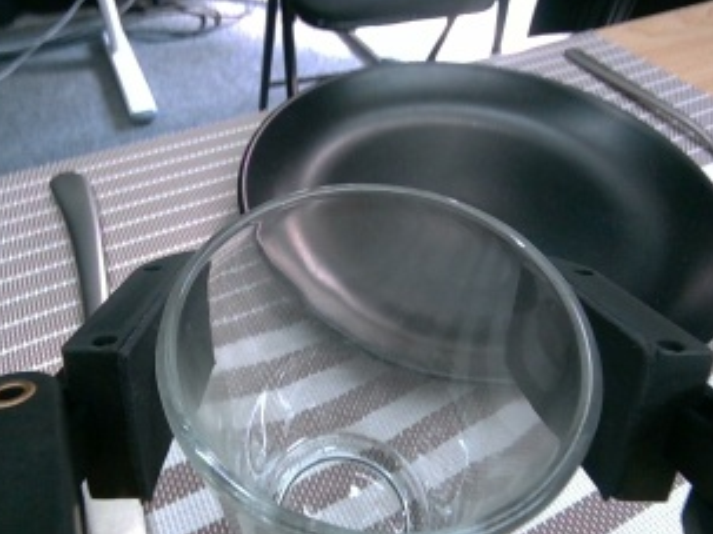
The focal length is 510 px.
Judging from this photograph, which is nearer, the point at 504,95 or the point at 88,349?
the point at 88,349

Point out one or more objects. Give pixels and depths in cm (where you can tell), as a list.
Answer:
- clear drinking glass (380,379)
- knife (83,227): 22.4 cm
- black plate (542,156): 27.5 cm

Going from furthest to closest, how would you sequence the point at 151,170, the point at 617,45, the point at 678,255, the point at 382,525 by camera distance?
the point at 617,45
the point at 151,170
the point at 678,255
the point at 382,525

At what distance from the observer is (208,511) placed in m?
0.16

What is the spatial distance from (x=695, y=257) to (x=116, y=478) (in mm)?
232

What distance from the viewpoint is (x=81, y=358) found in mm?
67

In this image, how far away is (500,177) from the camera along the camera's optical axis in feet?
0.87

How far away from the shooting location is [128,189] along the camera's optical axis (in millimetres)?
252

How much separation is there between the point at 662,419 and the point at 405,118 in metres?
0.23

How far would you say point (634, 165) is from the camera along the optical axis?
0.26 m

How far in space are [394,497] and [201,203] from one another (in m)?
0.17

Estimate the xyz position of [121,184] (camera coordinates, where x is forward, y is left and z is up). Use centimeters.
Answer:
(25.4, 12.1, 4.3)

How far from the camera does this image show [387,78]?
286mm

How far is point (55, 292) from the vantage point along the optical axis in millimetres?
207

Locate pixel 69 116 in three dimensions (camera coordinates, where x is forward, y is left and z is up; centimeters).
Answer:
(134.6, 79.3, 41.6)

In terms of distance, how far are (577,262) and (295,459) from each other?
6.08 inches

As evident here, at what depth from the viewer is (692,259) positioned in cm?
22.1

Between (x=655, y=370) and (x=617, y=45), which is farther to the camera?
(x=617, y=45)
